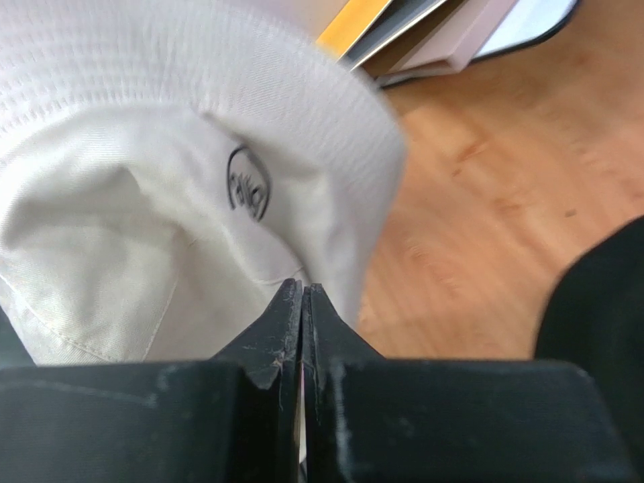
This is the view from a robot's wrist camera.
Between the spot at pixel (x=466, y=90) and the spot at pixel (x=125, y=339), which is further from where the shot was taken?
spot at pixel (x=466, y=90)
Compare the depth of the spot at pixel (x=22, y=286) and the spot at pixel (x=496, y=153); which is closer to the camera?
spot at pixel (x=22, y=286)
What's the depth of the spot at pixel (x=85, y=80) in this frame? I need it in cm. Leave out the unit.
15.5
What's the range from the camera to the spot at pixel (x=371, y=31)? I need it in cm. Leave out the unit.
51.2
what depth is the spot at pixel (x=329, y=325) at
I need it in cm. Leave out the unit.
10.1
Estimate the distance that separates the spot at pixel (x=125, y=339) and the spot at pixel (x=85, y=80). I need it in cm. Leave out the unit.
10.0
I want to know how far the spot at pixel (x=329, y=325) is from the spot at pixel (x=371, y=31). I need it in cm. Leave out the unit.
49.4
